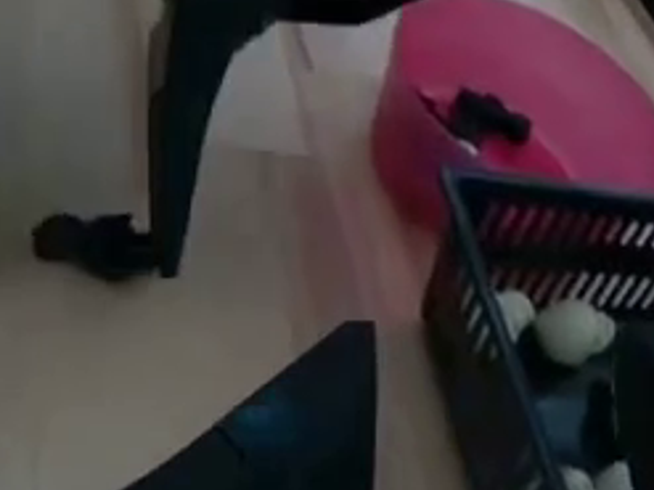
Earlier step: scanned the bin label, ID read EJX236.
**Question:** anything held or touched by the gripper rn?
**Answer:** nothing clearly held; dark lump by one fingertip

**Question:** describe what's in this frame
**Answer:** Dark gripper fingers over a pale wood-toned surface, with a round pink container and a black slotted basket holding whitish rounded items on the right.

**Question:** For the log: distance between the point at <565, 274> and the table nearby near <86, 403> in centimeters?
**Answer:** 15.5

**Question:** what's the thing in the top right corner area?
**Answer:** round pink container

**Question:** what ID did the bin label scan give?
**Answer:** EJX236

